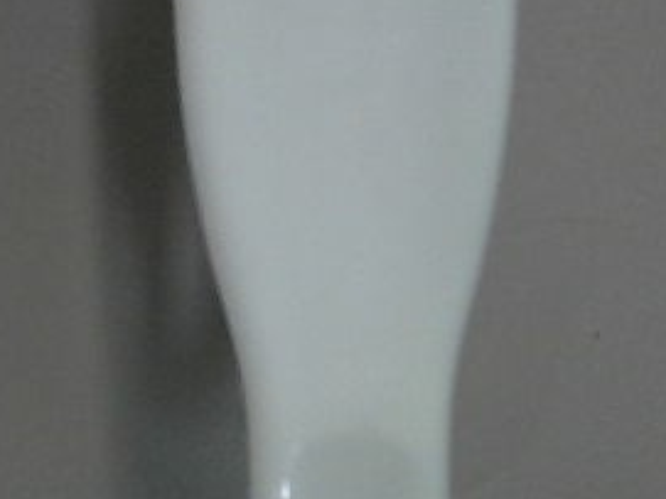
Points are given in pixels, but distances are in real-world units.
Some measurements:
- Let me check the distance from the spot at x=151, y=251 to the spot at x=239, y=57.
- Somewhere around 142 mm.
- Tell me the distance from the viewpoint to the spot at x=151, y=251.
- I'd say 272 mm.
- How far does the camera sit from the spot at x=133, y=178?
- I'd estimate 267 mm.
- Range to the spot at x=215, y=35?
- Maybe 136 mm.
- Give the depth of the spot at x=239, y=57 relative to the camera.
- About 136 mm from the camera.
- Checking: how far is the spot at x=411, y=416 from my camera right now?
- Approximately 142 mm.
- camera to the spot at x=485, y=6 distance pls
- Close to 142 mm.
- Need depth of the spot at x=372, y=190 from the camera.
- It's roughly 138 mm from the lens.
